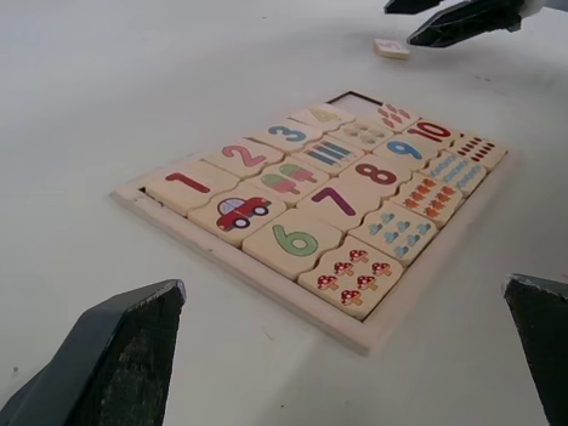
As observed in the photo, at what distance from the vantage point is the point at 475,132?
31.2 cm

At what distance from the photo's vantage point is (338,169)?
0.239 meters

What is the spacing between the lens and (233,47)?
0.384 meters

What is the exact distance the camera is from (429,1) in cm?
46.1

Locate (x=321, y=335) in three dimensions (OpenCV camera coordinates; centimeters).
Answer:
(1.2, 4.0, 15.3)

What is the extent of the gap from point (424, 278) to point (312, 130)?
120mm

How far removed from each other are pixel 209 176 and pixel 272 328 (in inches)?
3.50

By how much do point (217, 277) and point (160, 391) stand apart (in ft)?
0.279

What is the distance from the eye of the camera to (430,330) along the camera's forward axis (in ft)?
0.531

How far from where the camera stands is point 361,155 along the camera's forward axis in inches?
9.98

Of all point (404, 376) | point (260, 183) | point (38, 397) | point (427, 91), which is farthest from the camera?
point (427, 91)

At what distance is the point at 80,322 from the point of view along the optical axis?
0.072 meters

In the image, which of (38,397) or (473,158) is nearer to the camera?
(38,397)

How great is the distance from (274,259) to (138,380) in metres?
0.105

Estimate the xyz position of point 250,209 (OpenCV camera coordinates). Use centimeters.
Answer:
(-1.4, -0.1, 20.0)

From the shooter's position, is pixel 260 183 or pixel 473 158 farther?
pixel 473 158

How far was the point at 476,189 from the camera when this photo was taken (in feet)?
0.803

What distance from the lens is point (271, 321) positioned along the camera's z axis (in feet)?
0.511

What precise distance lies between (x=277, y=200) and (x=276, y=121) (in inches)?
3.48

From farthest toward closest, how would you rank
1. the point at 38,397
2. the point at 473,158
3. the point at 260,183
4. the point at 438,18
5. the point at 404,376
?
the point at 438,18, the point at 473,158, the point at 260,183, the point at 404,376, the point at 38,397

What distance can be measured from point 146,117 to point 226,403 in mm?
180

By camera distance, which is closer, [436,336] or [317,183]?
[436,336]

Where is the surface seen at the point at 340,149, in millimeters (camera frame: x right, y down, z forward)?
(30, -33, 257)
